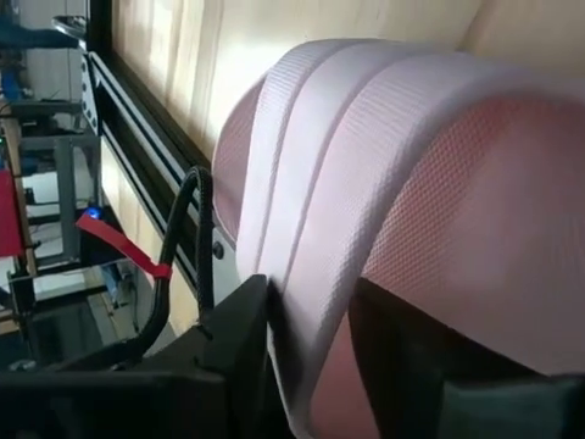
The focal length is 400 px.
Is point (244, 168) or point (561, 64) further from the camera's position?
point (244, 168)

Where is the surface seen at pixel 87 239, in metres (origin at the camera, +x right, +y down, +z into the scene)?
(-1.641, 0.160, 3.055)

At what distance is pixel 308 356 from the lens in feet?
0.281

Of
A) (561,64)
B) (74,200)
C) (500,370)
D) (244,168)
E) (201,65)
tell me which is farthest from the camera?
(74,200)

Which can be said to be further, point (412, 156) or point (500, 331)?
point (500, 331)

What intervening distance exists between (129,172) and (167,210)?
0.260 feet

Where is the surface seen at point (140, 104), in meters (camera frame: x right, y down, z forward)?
(-0.119, -0.090, 0.302)

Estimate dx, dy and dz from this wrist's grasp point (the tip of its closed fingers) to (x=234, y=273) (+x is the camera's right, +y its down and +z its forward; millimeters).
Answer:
(-34, 7, 87)

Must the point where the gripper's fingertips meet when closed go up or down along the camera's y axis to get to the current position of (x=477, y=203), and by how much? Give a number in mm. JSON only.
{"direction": "up", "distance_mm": 25}

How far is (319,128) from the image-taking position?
0.089 m

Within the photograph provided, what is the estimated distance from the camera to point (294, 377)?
0.090 metres

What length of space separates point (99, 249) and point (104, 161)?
3001mm

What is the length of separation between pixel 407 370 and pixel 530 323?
6.1 centimetres

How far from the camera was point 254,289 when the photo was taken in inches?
3.68

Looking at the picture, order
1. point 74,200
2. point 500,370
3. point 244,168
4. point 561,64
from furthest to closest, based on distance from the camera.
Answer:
point 74,200 > point 244,168 > point 561,64 > point 500,370

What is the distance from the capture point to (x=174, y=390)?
0.111ft

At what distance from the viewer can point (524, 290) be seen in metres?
0.111

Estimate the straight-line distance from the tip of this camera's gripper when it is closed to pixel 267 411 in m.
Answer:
0.051

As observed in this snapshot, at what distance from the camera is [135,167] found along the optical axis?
0.326 m

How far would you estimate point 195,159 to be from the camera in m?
0.254

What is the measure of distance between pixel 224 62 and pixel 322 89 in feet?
0.478

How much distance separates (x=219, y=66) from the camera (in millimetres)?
223

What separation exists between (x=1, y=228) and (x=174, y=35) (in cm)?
325.2

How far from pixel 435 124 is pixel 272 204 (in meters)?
0.052

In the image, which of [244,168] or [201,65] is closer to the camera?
[244,168]

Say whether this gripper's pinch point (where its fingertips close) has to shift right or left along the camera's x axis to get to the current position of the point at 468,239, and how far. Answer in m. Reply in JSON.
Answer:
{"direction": "right", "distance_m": 0.049}

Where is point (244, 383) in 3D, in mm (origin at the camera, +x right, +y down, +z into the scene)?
(-8, 27, 65)
